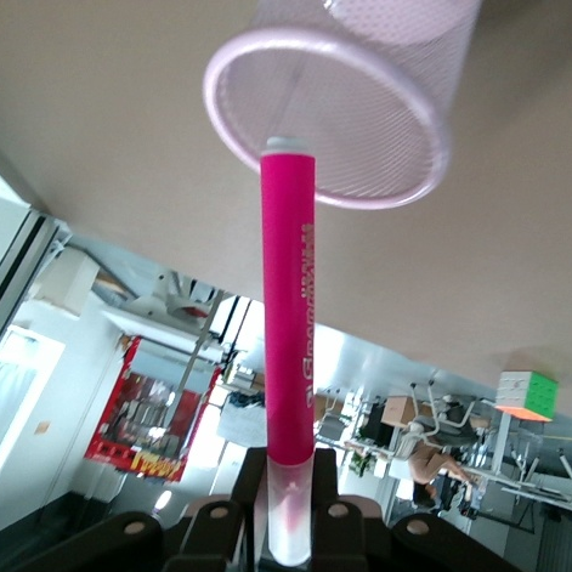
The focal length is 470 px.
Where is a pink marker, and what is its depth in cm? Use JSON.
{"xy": [287, 166], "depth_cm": 12.6}
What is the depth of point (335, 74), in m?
0.197
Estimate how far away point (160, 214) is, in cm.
56.2
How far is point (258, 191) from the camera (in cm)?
42.7
